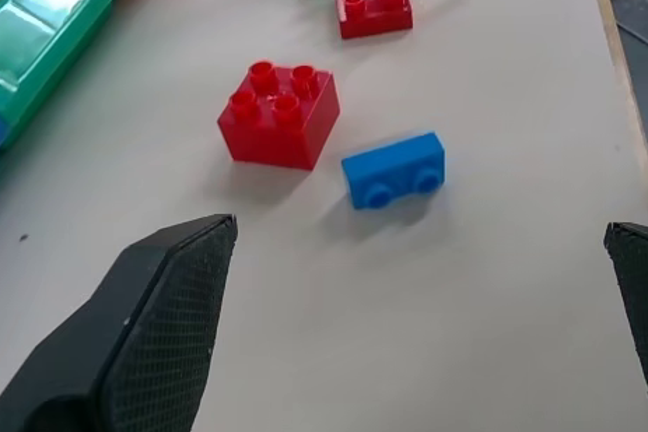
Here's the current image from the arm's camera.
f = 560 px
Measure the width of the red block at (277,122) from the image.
about 3.9 cm

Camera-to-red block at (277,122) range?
about 18.5 cm

